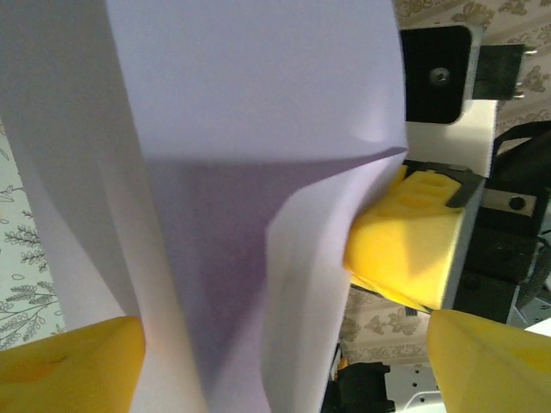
### How far apart, point to point, are the surface at column 195, row 235 and the surface at column 442, row 339 (inches)? No need to be exact.
around 3 in

### How far apart, point to point, are the surface at column 310, row 354 and the surface at column 334, row 209 (inches)? No need to be exact.
around 2 in

### How far apart, point to point, are the surface at column 501, row 64 and the surface at column 422, row 398 (inches)? No need to be exact.
around 16 in

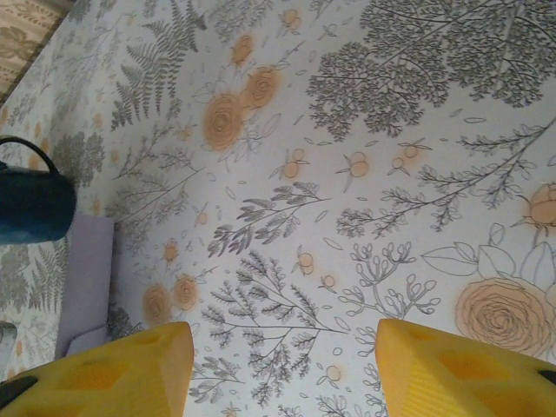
### How far apart, point to point, are the surface at column 395, row 178 and the surface at column 526, row 83 (inches)? No need to be exact.
around 3 in

### How far apart, point to point, are the surface at column 366, row 116 and the surface at column 163, row 358 (inches)? No need to be exact.
around 7 in

### How far apart, point to point, are the surface at column 425, row 168 and the surface at column 182, row 162 (inches)? No need to be exact.
around 8 in

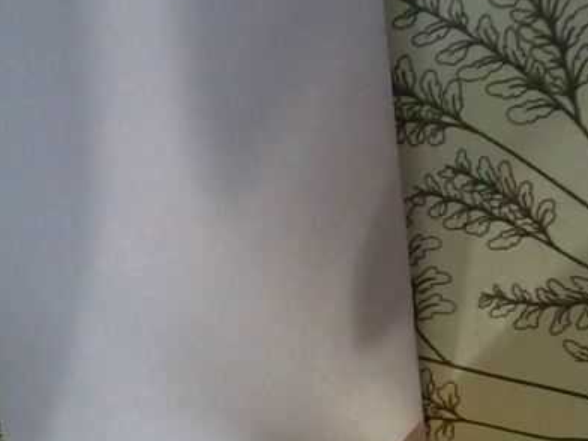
### How far apart, point to point, are the surface at column 99, row 273 and the surface at column 576, row 407 (inches)? No need to be exact.
around 3 in

